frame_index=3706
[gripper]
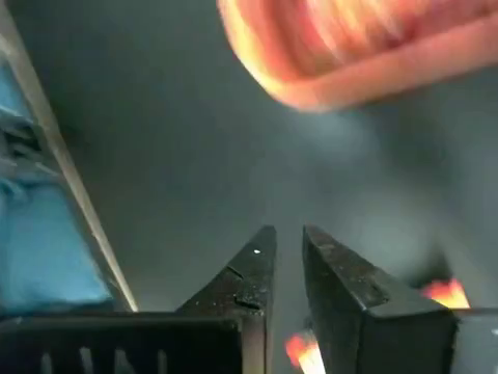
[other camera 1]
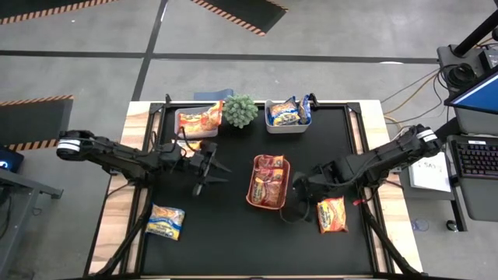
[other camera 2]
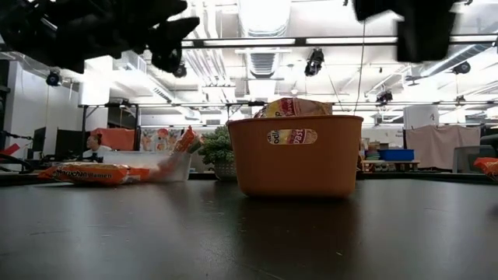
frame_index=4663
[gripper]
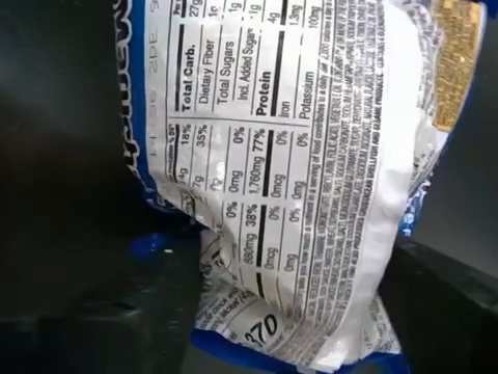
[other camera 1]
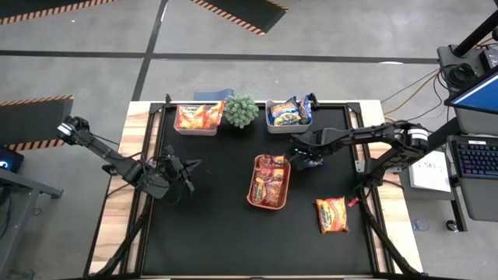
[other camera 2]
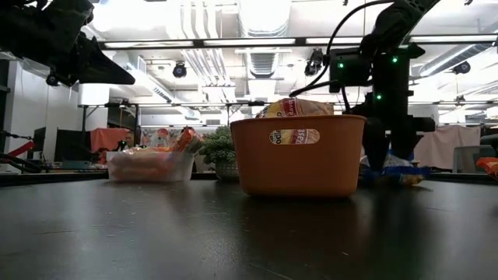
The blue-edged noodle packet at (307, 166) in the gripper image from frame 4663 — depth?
7.9 cm
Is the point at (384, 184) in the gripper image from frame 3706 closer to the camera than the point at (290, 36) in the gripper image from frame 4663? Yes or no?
no
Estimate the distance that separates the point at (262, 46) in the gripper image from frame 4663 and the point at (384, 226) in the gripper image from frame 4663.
5.1 cm
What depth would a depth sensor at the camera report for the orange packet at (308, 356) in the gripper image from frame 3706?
23.6 cm
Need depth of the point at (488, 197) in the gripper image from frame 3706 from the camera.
20.1 cm
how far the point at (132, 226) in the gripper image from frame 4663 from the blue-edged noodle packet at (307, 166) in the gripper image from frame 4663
8.0 cm
